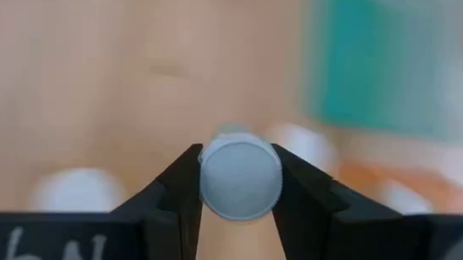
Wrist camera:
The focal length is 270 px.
required jaw opening for the white cap at (242, 167)	2.5 cm
